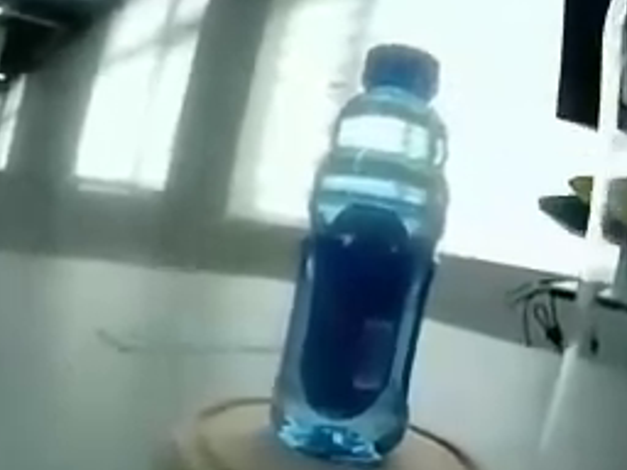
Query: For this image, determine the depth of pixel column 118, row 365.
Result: Approximately 38.0 cm.
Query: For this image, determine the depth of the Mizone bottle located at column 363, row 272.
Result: Approximately 23.1 cm.
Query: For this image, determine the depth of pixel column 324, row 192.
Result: Approximately 24.1 cm.
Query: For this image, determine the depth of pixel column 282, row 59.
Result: Approximately 238.8 cm.
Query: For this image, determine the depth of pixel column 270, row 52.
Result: Approximately 246.7 cm.
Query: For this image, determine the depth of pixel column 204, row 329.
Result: Approximately 59.3 cm.
